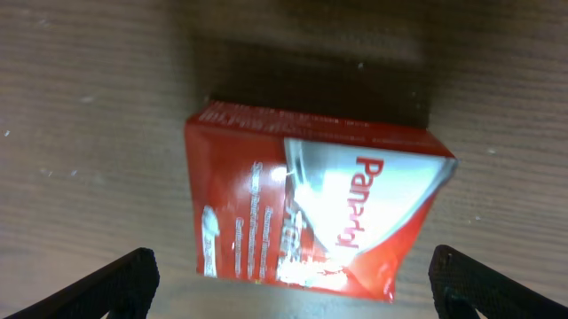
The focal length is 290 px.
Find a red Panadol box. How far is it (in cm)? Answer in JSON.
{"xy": [316, 185], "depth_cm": 9.1}
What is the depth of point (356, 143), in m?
0.090
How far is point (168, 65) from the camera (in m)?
0.110
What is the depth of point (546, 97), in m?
0.104
